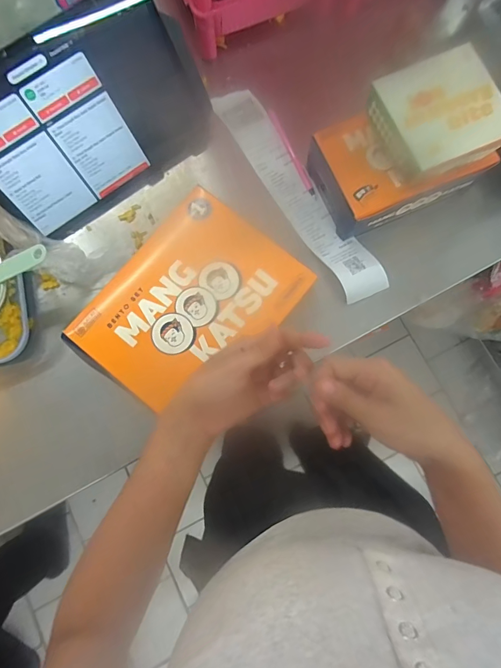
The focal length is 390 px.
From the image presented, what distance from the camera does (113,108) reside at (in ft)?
1.383

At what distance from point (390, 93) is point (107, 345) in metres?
0.380

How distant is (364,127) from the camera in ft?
1.383

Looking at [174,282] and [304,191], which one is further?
[304,191]

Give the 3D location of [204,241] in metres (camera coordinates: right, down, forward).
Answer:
(-0.050, -0.102, 0.422)

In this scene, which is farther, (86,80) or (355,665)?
(86,80)

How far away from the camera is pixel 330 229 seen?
18.37 inches

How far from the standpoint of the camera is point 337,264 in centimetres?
44.8

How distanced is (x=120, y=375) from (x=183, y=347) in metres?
0.070

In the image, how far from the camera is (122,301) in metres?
0.409

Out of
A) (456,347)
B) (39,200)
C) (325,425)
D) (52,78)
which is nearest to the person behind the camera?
(325,425)

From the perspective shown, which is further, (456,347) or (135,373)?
(456,347)

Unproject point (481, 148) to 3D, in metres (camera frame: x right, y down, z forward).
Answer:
(0.226, -0.182, 0.380)

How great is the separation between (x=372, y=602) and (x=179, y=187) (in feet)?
1.474

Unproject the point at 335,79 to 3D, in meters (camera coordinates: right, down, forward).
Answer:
(0.125, -0.375, 0.570)

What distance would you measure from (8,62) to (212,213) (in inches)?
9.09

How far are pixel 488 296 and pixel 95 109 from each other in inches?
26.88

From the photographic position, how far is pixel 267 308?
0.411 m

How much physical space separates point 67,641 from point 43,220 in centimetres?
40.1

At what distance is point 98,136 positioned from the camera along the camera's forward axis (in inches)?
16.88

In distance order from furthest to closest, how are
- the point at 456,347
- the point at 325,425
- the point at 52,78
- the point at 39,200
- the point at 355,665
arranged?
the point at 456,347 → the point at 39,200 → the point at 52,78 → the point at 325,425 → the point at 355,665

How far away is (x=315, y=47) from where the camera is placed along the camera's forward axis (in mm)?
539

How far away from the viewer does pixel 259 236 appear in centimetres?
42.0
